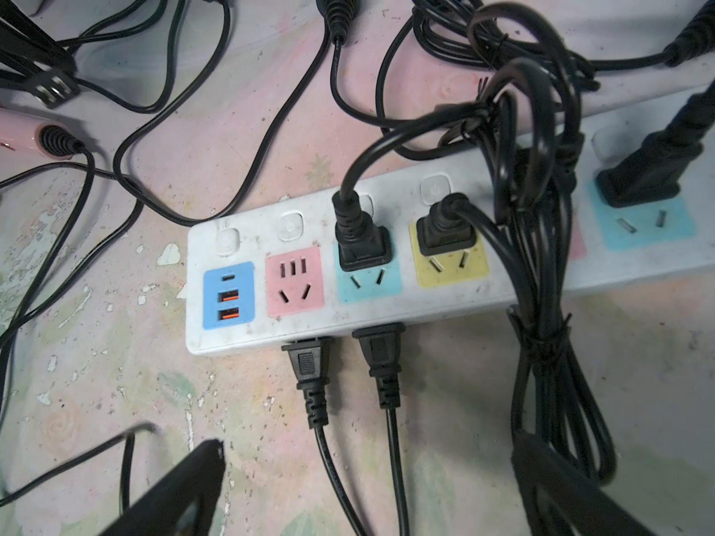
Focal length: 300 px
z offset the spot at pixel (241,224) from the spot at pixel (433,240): 0.043 m
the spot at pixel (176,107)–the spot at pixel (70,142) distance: 0.098 m
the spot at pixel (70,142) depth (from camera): 0.273 m
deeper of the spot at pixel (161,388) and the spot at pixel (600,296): The spot at pixel (161,388)
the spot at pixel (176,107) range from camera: 0.273 m
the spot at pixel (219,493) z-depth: 0.092 m
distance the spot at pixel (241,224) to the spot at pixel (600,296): 0.203 m
